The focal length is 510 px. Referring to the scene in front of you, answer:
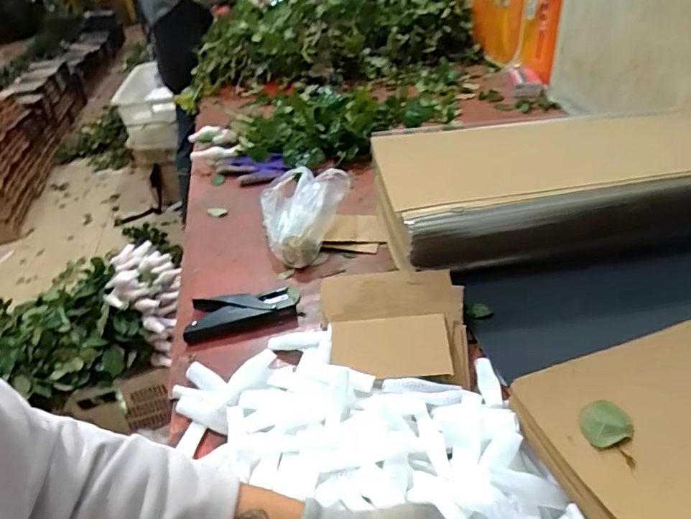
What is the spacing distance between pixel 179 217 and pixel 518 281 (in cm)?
231.3

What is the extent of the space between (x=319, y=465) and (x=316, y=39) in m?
1.51

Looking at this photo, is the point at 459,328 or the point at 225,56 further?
the point at 225,56

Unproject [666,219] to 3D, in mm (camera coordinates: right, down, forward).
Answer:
(475, -59, 757)

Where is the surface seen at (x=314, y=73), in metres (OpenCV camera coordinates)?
(-0.099, -0.586, 1.619)

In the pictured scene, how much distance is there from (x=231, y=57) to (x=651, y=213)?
1390mm

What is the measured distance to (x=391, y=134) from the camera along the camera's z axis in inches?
35.54

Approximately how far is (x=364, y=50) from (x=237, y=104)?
444mm

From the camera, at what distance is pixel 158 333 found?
4.287 feet

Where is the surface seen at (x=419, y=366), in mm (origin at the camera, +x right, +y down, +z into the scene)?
(96, 140, 670)

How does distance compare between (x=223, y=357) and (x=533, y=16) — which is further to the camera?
(x=533, y=16)

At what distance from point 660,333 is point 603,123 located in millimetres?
503

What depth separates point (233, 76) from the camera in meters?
1.72

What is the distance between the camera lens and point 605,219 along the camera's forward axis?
75.1 cm

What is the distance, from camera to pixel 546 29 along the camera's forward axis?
4.742ft

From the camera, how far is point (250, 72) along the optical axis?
175.7 centimetres

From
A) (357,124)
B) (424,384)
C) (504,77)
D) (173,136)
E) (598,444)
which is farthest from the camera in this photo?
(173,136)

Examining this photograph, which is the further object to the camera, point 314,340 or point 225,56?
point 225,56

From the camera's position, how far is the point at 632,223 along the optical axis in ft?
2.48

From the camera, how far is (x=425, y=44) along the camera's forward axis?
1793 mm

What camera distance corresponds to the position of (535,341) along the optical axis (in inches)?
26.32

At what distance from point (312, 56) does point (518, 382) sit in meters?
1.41

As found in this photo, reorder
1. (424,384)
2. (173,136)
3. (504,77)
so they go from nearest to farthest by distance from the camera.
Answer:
1. (424,384)
2. (504,77)
3. (173,136)
